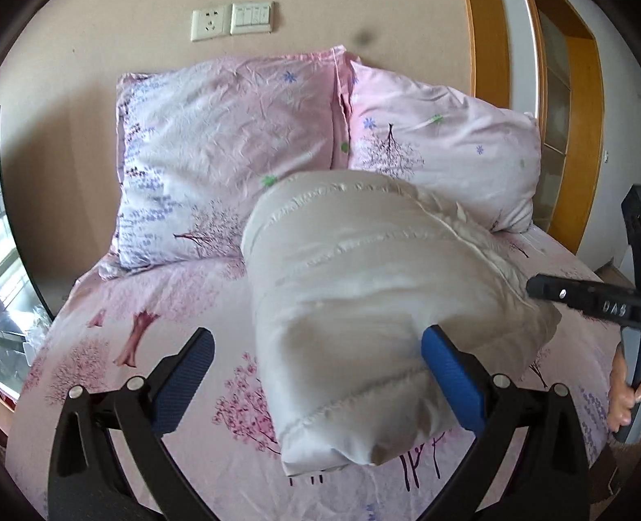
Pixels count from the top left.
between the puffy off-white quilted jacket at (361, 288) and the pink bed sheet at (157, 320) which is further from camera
The pink bed sheet.
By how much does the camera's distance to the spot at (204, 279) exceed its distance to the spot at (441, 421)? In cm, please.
26.6 cm.
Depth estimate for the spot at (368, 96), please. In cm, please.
37.5 cm.
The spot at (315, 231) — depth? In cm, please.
18.1 cm.
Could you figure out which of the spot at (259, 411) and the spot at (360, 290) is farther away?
The spot at (259, 411).
